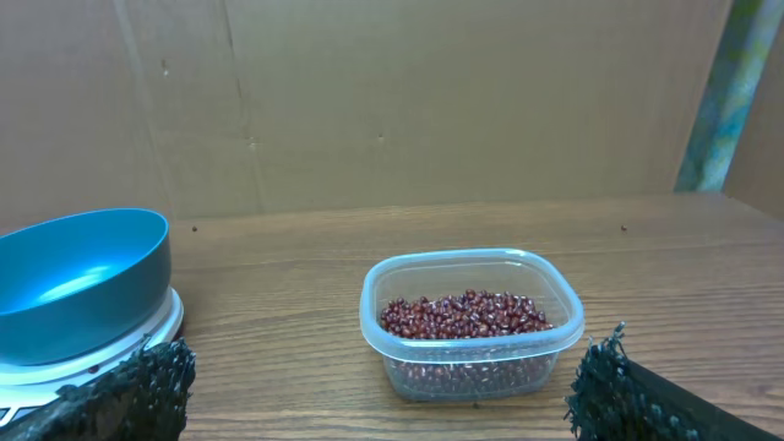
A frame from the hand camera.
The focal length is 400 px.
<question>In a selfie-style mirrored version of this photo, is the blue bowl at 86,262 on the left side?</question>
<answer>no</answer>
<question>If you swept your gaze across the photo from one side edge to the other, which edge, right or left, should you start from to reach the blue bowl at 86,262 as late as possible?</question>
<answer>right</answer>
